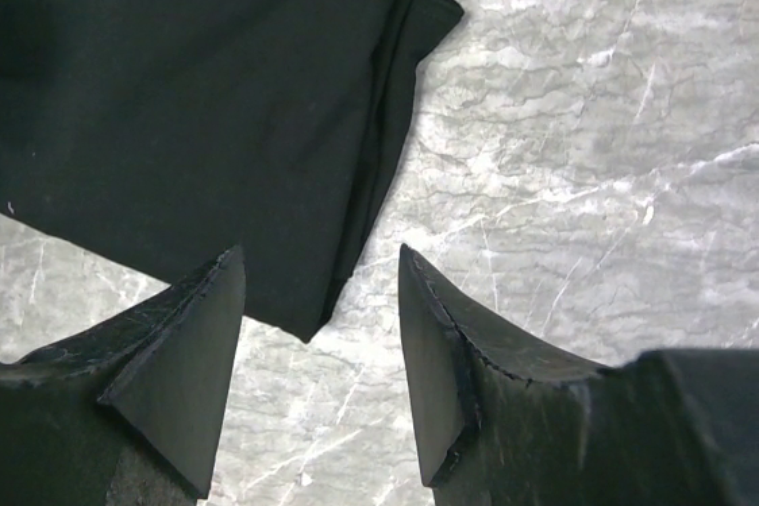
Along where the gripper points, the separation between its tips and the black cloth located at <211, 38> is 18 cm.
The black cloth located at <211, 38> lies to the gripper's left.
